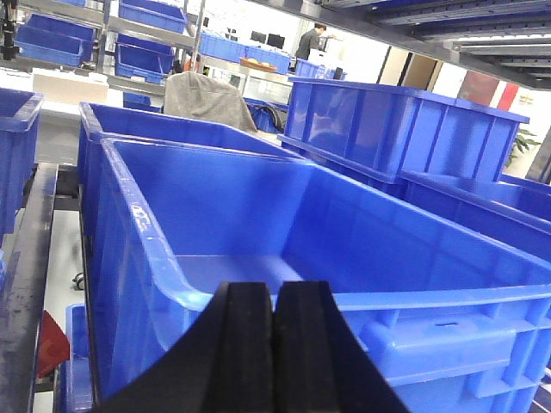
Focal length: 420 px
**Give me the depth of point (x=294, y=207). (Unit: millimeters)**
672 mm

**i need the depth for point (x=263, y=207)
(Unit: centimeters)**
66.0 cm

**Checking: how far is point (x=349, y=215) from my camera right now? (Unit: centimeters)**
57.6 cm

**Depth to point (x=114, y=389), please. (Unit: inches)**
12.8 in

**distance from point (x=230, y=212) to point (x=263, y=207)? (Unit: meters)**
0.053 m

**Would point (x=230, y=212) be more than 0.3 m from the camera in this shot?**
yes

